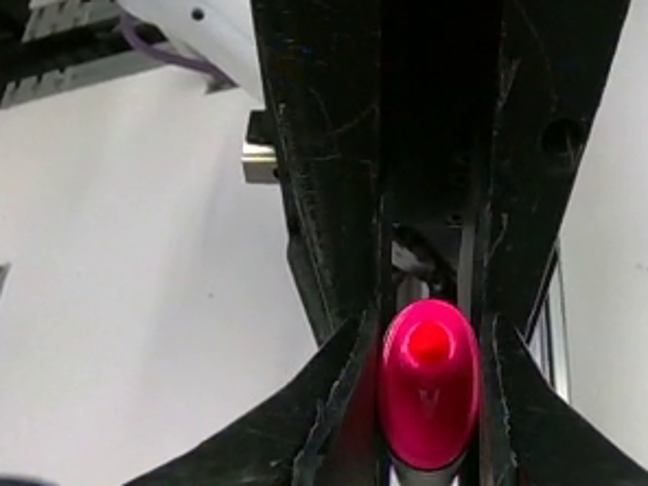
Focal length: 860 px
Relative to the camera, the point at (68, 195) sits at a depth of 87.3 cm.
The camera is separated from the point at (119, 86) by 92.6 cm.
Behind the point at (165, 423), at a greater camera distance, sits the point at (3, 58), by 189.8 cm.
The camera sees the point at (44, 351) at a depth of 78.2 cm.
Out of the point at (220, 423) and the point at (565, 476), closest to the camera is the point at (565, 476).
